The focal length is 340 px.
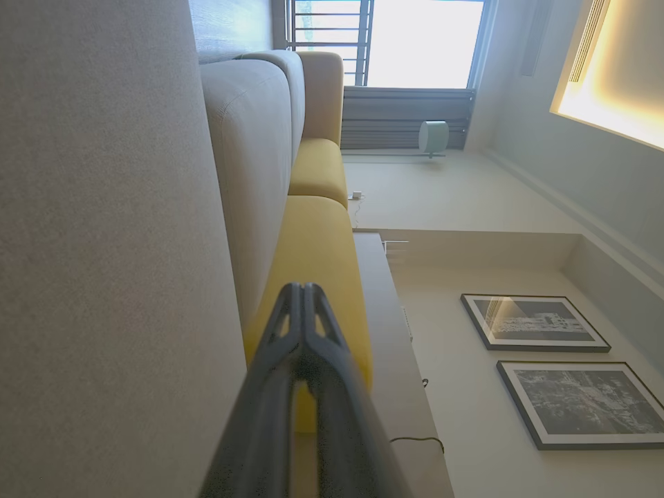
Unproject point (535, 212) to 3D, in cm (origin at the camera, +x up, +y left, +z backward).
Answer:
(25.1, -140.6, -246.9)

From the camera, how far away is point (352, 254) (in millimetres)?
1380

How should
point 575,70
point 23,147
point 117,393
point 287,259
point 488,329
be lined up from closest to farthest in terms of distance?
point 23,147
point 117,393
point 287,259
point 488,329
point 575,70

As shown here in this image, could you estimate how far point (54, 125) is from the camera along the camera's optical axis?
0.149m

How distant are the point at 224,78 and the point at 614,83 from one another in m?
2.761

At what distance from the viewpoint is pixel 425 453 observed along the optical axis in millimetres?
947

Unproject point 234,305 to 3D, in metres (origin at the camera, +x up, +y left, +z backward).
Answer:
(-0.088, 0.151, -0.513)

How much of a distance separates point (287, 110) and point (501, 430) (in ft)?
4.983

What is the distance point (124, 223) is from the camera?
20.5 centimetres

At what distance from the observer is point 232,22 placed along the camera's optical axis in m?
1.829

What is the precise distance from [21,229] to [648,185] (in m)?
2.744

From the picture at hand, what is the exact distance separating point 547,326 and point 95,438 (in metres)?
2.078

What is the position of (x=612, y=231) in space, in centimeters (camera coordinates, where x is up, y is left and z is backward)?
(10.9, -174.2, -221.9)

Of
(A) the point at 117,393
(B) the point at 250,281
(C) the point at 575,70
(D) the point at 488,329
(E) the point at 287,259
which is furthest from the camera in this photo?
(C) the point at 575,70

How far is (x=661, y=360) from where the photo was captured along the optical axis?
1647 millimetres

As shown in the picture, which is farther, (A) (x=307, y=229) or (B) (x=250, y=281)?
(A) (x=307, y=229)

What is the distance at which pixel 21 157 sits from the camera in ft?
0.429

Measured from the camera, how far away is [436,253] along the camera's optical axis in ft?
7.344

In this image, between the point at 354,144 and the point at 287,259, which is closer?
the point at 287,259

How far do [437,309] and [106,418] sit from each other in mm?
1896

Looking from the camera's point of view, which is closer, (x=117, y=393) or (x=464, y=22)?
(x=117, y=393)

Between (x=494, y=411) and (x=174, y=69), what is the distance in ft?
5.232

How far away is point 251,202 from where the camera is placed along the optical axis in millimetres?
704
